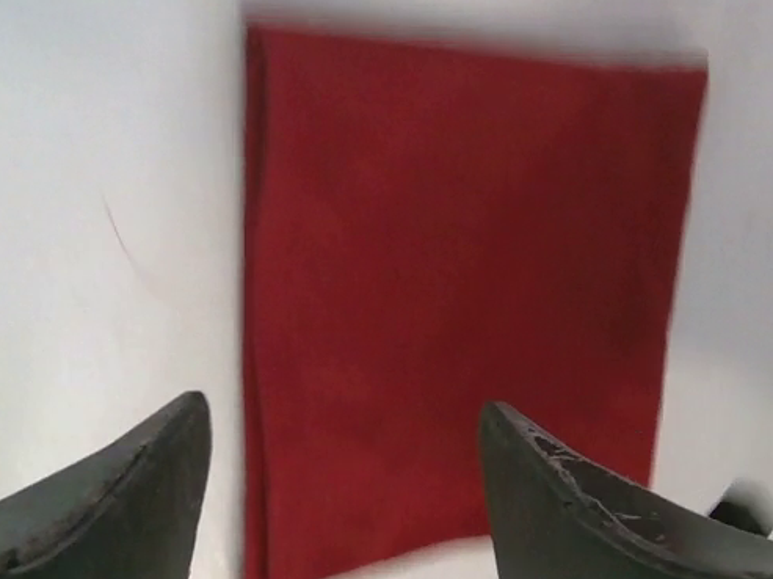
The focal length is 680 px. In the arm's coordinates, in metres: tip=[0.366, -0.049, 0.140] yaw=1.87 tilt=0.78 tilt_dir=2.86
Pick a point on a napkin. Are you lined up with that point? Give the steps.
Napkin: pixel (458, 270)
Going straight down, the gripper lands at: (185, 306)
Offset right in the image ≈ 0.128 m
Offset up in the image ≈ 0.004 m
Image right, in the arm's axes = (cos(yaw), sin(yaw)) = (cos(1.87), sin(1.87)) = (-0.295, 0.956)
Image up, in the arm's axes = (-sin(yaw), cos(yaw)) = (-0.956, -0.295)
Move = offset right · image right + offset up · image up = 0.128 · (-0.295, 0.956) + 0.004 · (-0.956, -0.295) = (-0.042, 0.121) m
Goal = tip + move = (0.366, -0.049) + (-0.042, 0.121) = (0.324, 0.072) m
Length of the move = √((-0.042)² + 0.121²) = 0.128 m
Lined up (within 0.02 m)? 0.128 ≥ 0.02, so no
